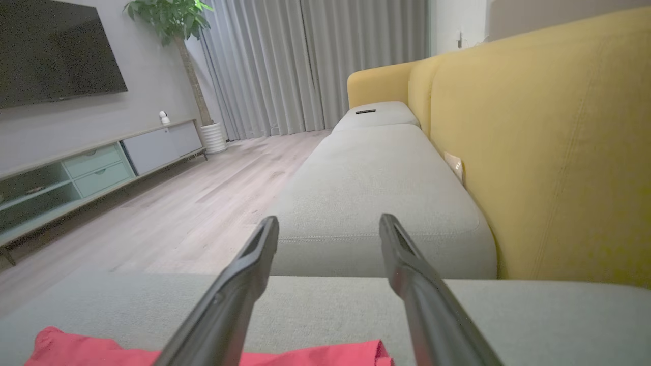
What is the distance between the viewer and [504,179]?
49.2 centimetres

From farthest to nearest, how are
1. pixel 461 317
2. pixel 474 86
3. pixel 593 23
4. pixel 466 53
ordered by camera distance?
pixel 466 53
pixel 474 86
pixel 593 23
pixel 461 317

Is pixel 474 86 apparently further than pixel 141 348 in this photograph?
Yes

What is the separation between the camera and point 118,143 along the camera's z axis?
1.986 meters

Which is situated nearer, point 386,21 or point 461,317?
point 461,317

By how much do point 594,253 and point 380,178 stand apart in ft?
1.508

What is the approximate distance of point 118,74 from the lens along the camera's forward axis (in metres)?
2.252

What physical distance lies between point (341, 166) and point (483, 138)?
40.9 centimetres

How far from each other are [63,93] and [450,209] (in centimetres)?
276.1

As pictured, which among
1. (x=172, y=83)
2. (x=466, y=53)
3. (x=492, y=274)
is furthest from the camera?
(x=172, y=83)

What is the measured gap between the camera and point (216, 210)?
1.624m

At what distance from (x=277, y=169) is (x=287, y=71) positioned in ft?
6.378

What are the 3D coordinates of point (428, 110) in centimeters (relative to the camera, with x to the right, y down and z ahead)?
(57.3, -51.8, 139.6)

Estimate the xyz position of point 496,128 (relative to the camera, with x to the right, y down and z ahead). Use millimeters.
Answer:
(363, -159, 527)

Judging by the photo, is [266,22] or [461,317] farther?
[266,22]

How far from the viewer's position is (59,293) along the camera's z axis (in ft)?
1.511

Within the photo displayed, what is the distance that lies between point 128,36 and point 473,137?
3322 mm

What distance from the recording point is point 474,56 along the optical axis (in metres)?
0.761

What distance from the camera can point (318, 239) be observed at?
1.819 ft

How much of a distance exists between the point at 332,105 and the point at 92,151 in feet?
8.844

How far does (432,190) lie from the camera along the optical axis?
2.042 ft

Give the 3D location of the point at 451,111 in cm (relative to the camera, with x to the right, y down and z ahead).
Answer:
(45.2, -33.1, 89.4)

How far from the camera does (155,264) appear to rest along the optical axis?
116.2 centimetres
